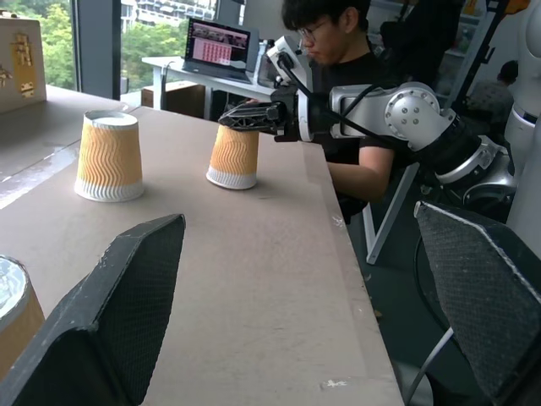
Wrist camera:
Compare the depth of the point at x=24, y=341 and the person near x=339, y=51. Which is farther? Answer in a sentence.
That would be the person near x=339, y=51.

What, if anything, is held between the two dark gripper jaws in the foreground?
Nothing; the jaws are open and empty.

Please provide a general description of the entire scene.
The scene shows an indoor workspace with a brown table, on which tan ribbed cups with white bands are placed, and a silver and black robotic arm reaches in from the right. A person in glasses and a dark shirt sits beyond the table, near a white desk with an open laptop. Greenery is visible through the windows, and the dark jaws of a gripper frame the foreground.

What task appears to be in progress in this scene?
A robotic setup appears to be handling ribbed paper cups on a table.

